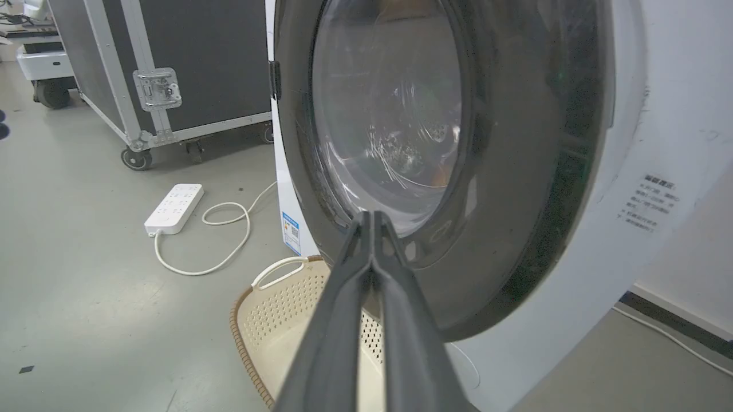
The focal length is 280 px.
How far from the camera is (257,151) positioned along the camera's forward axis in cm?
132.2

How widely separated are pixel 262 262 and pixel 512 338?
614 mm

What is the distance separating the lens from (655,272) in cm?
66.0

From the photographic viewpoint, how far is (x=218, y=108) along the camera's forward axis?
3.558ft

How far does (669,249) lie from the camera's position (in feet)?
2.07

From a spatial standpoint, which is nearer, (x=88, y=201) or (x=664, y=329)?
(x=664, y=329)

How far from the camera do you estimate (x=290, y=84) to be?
46.3 cm

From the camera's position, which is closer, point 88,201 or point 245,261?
point 245,261

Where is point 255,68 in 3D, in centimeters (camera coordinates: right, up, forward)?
(-44.5, 55.1, 112.2)

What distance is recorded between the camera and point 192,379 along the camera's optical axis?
0.51 metres

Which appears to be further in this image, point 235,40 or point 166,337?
point 235,40

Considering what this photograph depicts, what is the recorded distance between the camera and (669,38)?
187 mm

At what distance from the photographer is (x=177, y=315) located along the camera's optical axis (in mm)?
608

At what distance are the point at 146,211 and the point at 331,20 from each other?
2.898ft

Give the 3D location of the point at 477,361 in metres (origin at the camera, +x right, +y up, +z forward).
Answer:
(0.177, -0.248, 0.437)

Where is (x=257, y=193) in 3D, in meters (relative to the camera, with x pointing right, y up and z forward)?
(-0.397, 0.043, 1.033)

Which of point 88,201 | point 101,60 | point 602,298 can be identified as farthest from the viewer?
point 88,201

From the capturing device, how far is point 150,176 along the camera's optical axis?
1.07m

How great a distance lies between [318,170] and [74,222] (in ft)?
2.88

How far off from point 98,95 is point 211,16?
1.795 ft

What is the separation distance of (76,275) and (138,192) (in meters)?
0.39

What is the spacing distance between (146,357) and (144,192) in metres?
0.67

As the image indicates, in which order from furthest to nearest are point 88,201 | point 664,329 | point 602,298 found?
point 88,201 > point 664,329 > point 602,298
